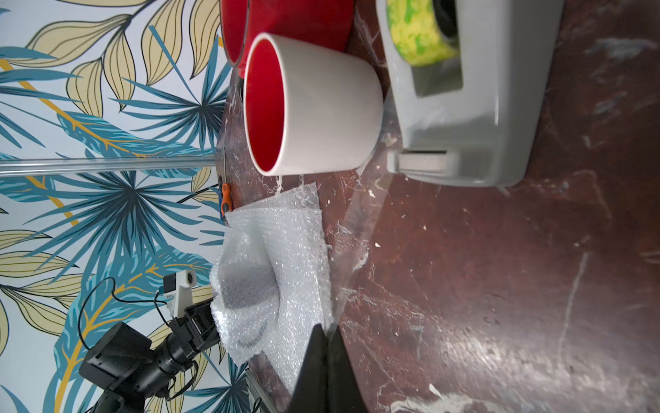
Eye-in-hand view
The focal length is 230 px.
**Question:** Distance of point (438,144) from the lens?
**Answer:** Its depth is about 11.1 cm.

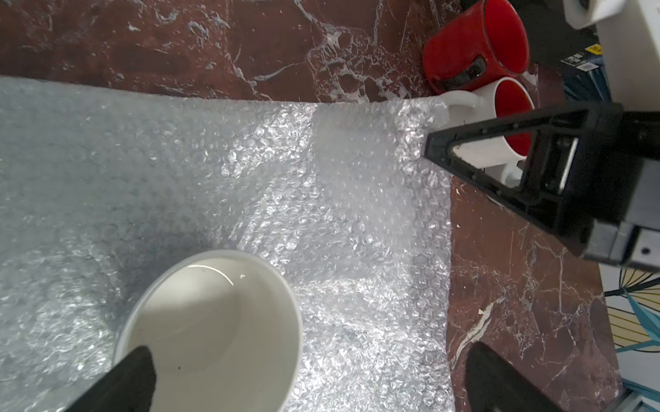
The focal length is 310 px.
**Question:** Distance of point (222,67) from the lens?
**Answer:** Its depth is about 25.3 cm.

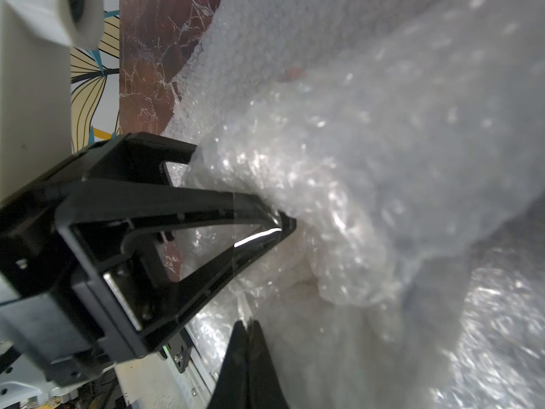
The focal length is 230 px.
**Question:** Distance of point (314,20) from the lens?
**Answer:** Its depth is about 14.8 cm.

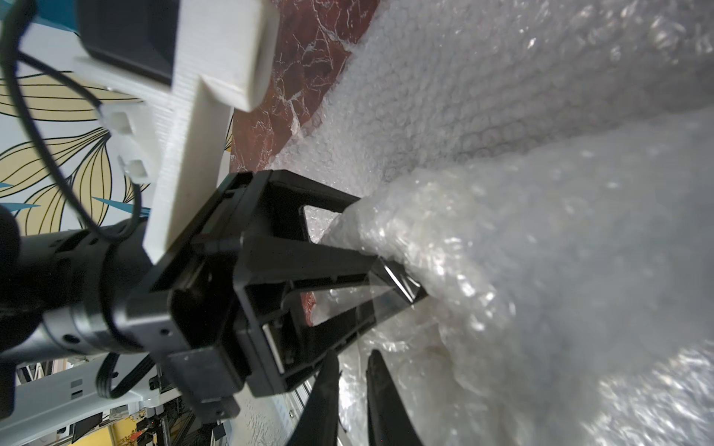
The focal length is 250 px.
**Question:** Distance of point (276,103) from the lens?
**Answer:** Its depth is about 33.8 cm.

